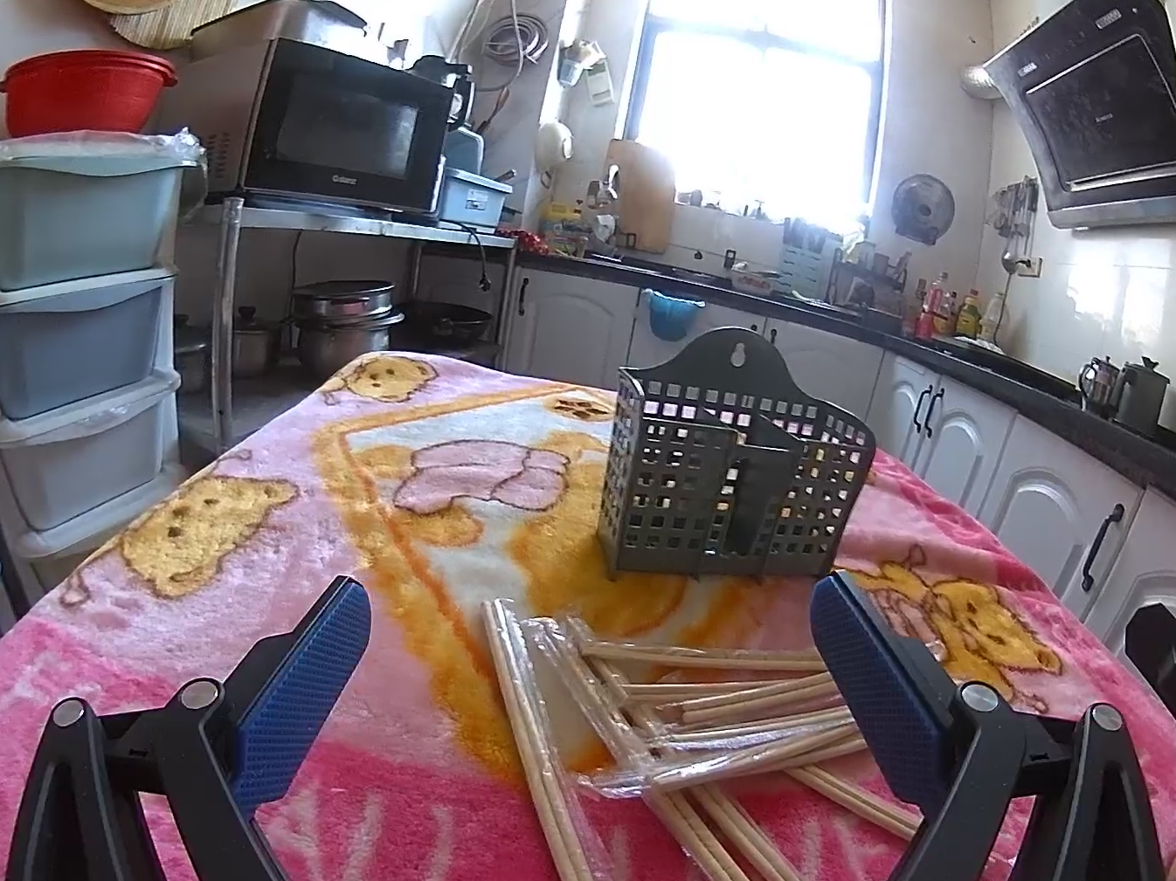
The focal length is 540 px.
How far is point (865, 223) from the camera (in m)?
1.884
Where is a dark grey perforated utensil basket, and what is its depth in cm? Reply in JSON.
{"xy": [730, 471], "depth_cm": 32.7}
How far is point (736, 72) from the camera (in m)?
1.926
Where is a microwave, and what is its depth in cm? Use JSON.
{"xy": [294, 120], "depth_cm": 64.1}
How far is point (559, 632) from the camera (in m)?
0.273
